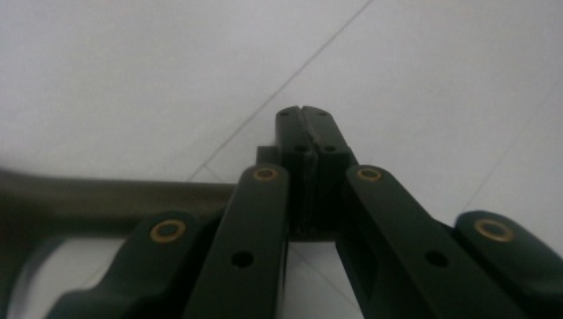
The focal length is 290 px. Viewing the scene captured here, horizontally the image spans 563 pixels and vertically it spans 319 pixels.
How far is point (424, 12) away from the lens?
0.130 meters

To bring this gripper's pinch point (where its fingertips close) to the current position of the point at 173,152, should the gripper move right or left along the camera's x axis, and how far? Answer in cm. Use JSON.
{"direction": "left", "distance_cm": 4.4}

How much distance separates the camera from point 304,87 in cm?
11.6

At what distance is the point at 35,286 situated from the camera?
0.288 feet

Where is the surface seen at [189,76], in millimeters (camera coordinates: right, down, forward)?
(-35, -31, 108)

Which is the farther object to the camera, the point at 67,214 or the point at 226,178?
the point at 226,178

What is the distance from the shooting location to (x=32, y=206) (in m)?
0.086

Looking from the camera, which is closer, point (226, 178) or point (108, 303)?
point (108, 303)

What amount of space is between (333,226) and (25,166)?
10.4cm

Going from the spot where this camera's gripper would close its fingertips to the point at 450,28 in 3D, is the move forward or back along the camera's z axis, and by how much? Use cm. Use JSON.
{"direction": "forward", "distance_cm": 2.4}

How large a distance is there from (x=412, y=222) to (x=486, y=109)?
0.340 feet

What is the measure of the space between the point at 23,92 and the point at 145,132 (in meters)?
0.042

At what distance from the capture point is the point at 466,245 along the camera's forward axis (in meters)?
0.059

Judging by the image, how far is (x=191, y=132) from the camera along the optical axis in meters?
0.107

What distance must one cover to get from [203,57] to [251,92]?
0.022 meters

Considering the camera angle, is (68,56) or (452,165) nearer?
(68,56)

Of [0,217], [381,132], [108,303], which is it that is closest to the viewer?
[108,303]

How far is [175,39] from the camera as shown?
10.9 centimetres

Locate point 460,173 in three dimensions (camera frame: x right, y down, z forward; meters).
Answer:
(0.079, 0.006, 0.126)

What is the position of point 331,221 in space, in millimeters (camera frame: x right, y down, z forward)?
(15, 18, 86)

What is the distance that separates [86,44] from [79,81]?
1.4 cm

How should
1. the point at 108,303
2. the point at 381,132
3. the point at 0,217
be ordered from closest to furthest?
the point at 108,303
the point at 0,217
the point at 381,132

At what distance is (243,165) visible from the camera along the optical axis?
10.9cm

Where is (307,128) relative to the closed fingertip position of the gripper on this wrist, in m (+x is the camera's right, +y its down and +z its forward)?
(0.004, -0.005, -0.014)

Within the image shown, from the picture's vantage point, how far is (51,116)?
9.9 cm

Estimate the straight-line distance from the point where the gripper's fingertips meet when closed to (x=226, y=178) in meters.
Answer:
0.028

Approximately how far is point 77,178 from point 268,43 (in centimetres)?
8.5
